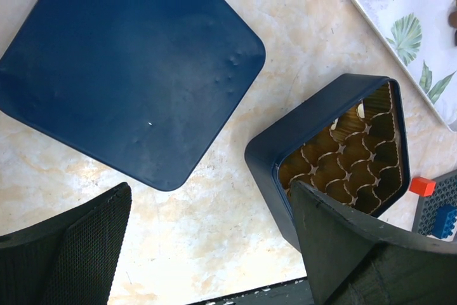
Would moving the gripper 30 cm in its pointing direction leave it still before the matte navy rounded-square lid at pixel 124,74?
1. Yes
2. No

2

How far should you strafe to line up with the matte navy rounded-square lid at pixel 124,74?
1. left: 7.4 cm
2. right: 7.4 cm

1

